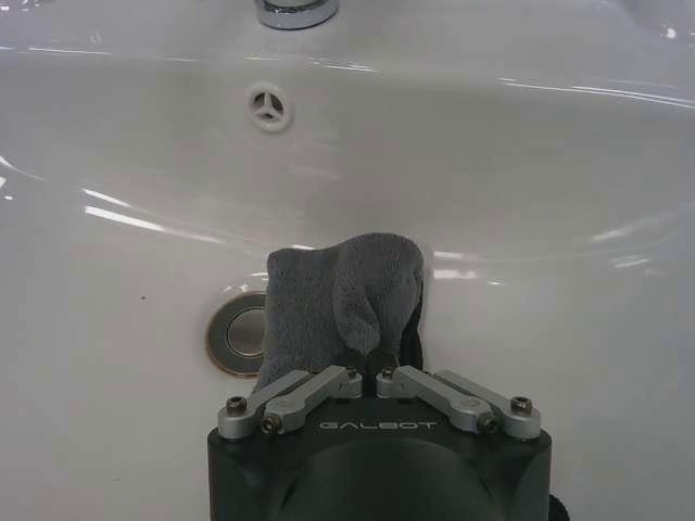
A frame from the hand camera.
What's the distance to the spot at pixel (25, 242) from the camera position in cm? Close to 29.7 cm.
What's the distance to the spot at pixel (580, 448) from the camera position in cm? Close to 20.4 cm.
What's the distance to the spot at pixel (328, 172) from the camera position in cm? Close to 25.3 cm.
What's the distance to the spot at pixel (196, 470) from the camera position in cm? Close to 21.9 cm.
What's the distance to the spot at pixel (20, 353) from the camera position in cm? Close to 26.3 cm.
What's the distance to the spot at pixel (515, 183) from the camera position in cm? Close to 22.4 cm.
